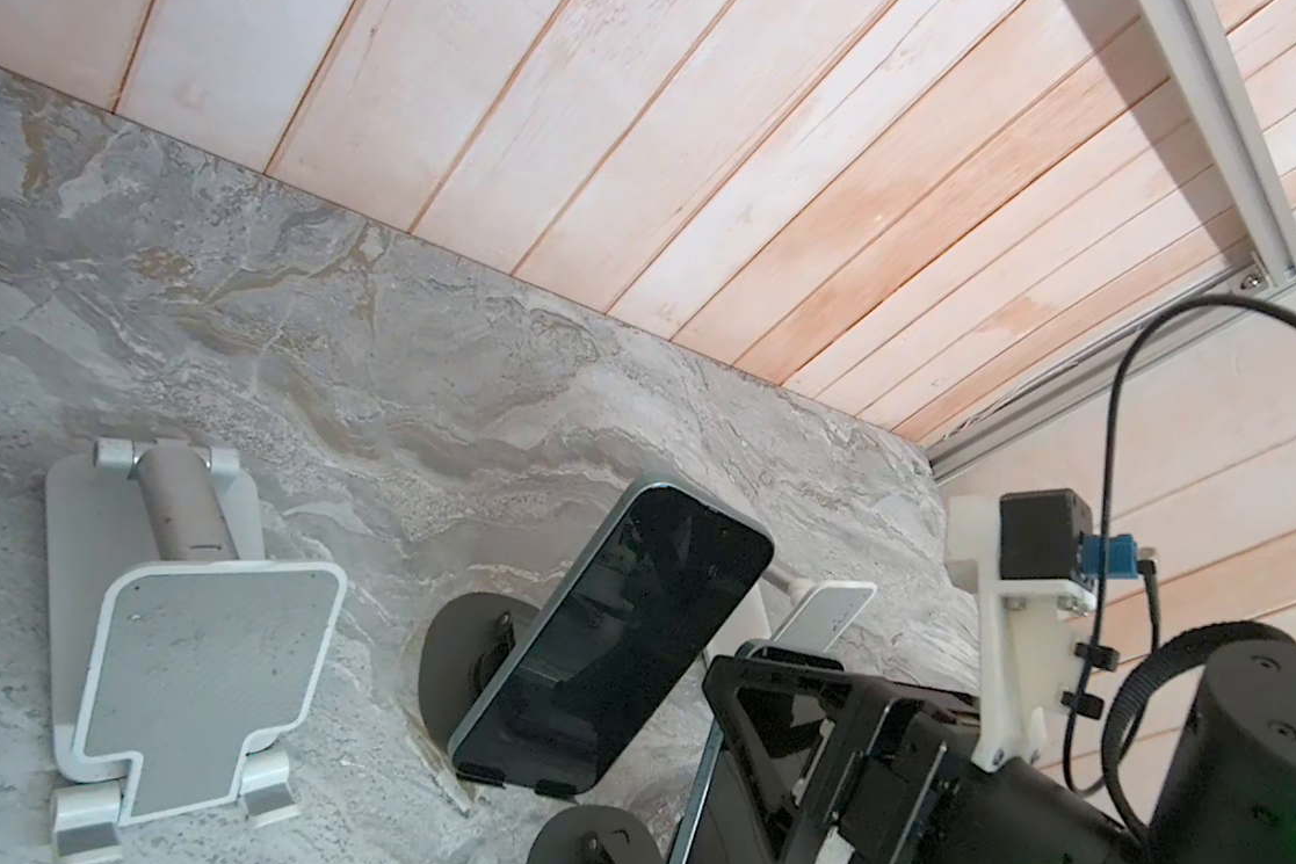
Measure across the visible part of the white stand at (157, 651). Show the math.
True span ≈ 9.0 cm
Endpoints: (51, 654), (327, 648)
Apparent span = √((327 − 51)² + (654 − 648)²) = 276 px
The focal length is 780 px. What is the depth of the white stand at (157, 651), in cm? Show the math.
Depth = focal length × true span / apparent span = 780 × 9.0 / 276 = 25.4 cm
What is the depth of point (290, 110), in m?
0.393
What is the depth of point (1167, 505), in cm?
77.0
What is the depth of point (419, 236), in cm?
47.6
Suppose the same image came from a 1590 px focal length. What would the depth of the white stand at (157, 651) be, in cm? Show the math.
Depth = focal length × true span / apparent span = 1590 × 9.0 / 276 = 51.8 cm
